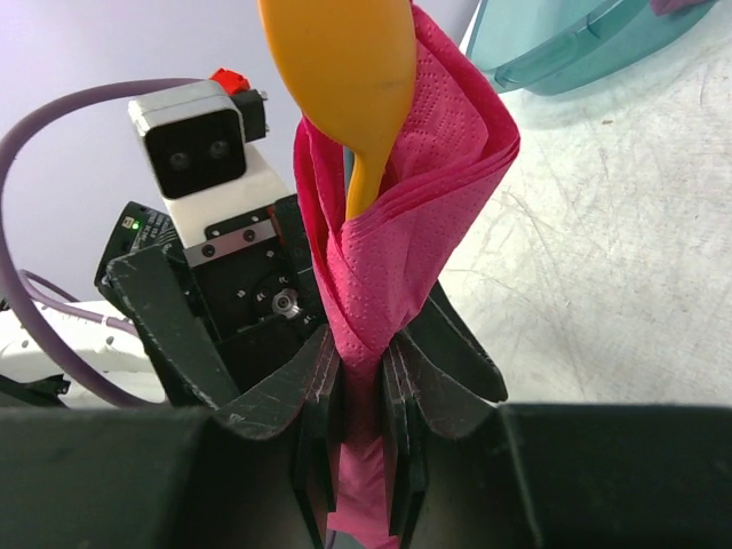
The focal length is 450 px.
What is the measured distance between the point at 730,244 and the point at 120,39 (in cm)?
71.3

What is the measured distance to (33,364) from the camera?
0.385 m

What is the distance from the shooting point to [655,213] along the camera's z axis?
324 millimetres

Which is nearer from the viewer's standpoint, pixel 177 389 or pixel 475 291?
pixel 177 389

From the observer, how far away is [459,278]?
20.00 inches

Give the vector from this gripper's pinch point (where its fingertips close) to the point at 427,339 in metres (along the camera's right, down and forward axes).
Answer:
(0.028, 0.008, 0.031)

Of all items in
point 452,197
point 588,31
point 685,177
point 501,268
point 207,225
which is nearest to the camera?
point 452,197

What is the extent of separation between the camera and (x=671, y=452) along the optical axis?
0.031 metres

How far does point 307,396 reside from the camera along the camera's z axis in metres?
0.085

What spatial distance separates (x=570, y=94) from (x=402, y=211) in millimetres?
437

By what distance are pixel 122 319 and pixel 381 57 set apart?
0.345 metres

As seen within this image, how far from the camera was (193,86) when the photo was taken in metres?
0.190

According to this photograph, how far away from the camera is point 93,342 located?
355 millimetres

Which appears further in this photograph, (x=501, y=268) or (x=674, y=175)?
(x=501, y=268)

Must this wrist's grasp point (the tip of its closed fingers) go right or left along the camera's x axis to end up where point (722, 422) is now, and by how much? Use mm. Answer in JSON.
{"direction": "right", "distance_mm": 29}

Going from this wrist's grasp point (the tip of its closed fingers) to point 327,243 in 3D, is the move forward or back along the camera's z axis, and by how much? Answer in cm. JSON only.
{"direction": "back", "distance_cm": 3.4}

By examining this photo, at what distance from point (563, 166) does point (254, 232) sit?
334 millimetres

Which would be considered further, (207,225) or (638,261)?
(638,261)

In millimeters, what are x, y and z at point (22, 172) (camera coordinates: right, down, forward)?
(-475, -140, 619)

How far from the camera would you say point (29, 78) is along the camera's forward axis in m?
0.586

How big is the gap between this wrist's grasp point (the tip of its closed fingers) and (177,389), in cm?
7.9

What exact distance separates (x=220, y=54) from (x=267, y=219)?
54.6cm

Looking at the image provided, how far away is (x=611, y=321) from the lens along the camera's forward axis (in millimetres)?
324

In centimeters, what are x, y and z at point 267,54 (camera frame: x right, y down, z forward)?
(-14.5, -32.8, 67.2)

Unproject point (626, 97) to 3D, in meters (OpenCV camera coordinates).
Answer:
(0.229, -0.153, 0.389)

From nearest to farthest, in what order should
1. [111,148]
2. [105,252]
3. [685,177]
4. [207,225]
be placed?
[207,225]
[105,252]
[685,177]
[111,148]
